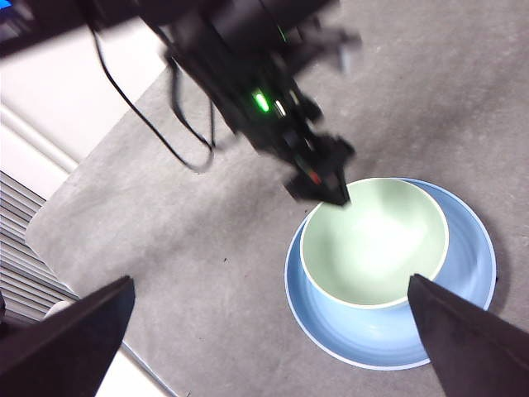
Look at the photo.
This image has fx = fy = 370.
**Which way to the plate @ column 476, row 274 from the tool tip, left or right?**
right

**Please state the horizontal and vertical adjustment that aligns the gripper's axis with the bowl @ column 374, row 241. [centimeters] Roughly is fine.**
11 right, 12 down

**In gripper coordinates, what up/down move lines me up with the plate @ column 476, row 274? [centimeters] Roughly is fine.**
11 down

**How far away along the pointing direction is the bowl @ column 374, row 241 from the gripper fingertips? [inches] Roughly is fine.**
10

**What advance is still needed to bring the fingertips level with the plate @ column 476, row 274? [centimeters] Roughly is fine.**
18

